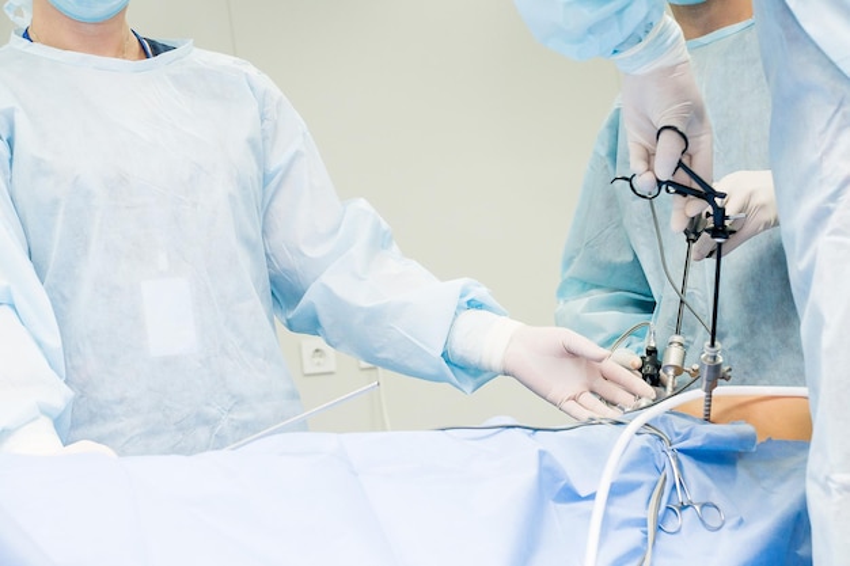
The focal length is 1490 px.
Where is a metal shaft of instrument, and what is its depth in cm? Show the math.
Location: (713, 329)
Opposite edges: (706, 421), (720, 242)
Span in pixels = sqrt((720 - 706)^2 + (421 - 242)^2) = 180 px
True span: about 17.5 cm
Depth = focal length * true span / span in pixels = 1490 * 17.5 / 180 = 144.9 cm
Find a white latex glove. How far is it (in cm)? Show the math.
Location: (661, 109)
Opposite edges: (656, 23), (670, 178)
Span in pixels = sqrt((670 - 656)^2 + (178 - 23)^2) = 156 px
True span: about 16.0 cm
Depth = focal length * true span / span in pixels = 1490 * 16.0 / 156 = 152.8 cm
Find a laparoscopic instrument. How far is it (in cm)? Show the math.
Location: (678, 341)
Opposite edges: (686, 137), (705, 420)
Span in pixels = sqrt((705 - 686)^2 + (420 - 137)^2) = 284 px
True span: about 29.6 cm
Depth = focal length * true span / span in pixels = 1490 * 29.6 / 284 = 155.3 cm
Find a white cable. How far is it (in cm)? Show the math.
Location: (383, 401)
Opposite edges: (376, 365), (387, 432)
Span in pixels = sqrt((387 - 376)^2 + (432 - 365)^2) = 68 px
True span: about 12.6 cm
Depth = focal length * true span / span in pixels = 1490 * 12.6 / 68 = 276.1 cm
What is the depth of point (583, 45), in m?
1.411
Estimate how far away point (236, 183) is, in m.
1.720
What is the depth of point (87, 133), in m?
1.668
